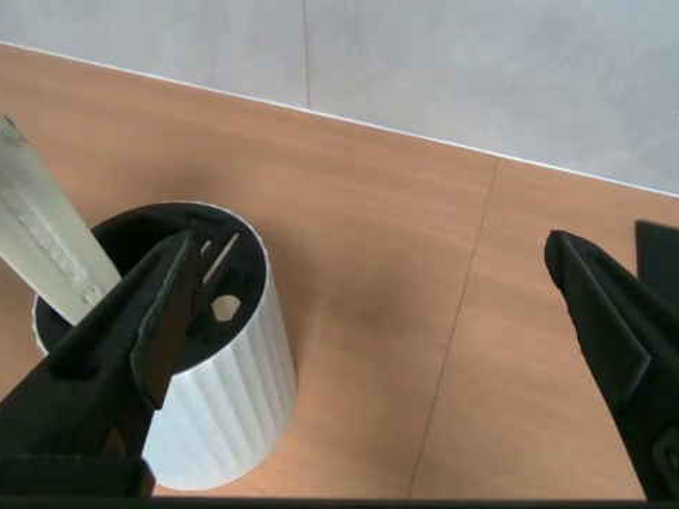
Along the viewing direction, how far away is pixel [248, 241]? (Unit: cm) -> about 32.7 cm
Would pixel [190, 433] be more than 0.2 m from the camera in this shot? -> yes
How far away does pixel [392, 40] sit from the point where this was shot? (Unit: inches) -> about 24.9 in
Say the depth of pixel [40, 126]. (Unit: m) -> about 0.809 m
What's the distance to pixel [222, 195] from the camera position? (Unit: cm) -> about 69.3 cm
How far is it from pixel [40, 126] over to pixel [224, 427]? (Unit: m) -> about 0.740 m
